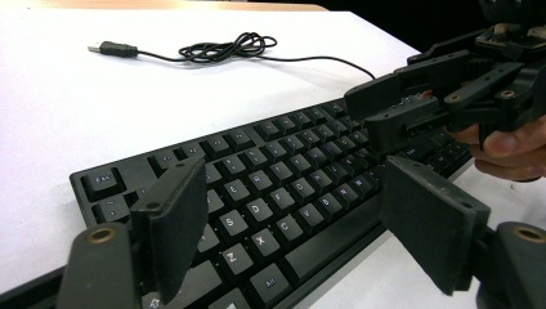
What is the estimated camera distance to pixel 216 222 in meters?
0.163

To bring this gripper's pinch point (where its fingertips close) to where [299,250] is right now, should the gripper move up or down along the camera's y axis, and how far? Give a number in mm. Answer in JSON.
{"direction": "down", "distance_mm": 48}

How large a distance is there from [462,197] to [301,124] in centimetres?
18.1

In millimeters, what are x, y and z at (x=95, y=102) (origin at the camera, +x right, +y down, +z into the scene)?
(-150, -44, 235)

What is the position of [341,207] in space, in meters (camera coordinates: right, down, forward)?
(0.047, 0.037, 0.193)

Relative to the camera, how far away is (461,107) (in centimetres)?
15.3

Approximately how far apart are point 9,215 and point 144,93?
5.54 inches

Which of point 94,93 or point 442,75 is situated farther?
point 94,93

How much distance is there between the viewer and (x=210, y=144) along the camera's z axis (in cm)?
19.9

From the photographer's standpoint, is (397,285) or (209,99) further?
(209,99)

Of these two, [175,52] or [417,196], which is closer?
[417,196]

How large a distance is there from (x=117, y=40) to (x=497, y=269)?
1.217 feet

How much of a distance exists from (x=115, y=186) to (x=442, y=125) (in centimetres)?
19.3

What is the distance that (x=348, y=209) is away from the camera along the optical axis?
19.8 cm

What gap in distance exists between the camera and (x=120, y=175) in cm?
16.8

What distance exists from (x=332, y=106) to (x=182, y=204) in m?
0.226

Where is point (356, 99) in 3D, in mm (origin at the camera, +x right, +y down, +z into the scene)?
(63, -42, 212)

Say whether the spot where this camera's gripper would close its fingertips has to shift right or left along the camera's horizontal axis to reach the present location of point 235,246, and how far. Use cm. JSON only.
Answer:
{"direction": "left", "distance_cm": 3.1}

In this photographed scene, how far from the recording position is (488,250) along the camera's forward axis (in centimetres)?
6.2

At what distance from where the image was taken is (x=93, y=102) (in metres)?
0.234

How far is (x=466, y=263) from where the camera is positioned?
6.7 centimetres

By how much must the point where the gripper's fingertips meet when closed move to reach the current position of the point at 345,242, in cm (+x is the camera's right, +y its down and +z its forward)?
(3.6, 4.8, 6.2)

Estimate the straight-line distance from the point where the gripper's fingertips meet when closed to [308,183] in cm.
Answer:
9.4

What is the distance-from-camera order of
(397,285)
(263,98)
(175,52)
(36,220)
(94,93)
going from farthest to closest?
1. (175,52)
2. (263,98)
3. (94,93)
4. (397,285)
5. (36,220)

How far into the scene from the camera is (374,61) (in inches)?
18.06

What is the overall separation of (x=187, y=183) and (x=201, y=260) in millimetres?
80

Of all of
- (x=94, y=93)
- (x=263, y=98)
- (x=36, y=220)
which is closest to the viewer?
(x=36, y=220)
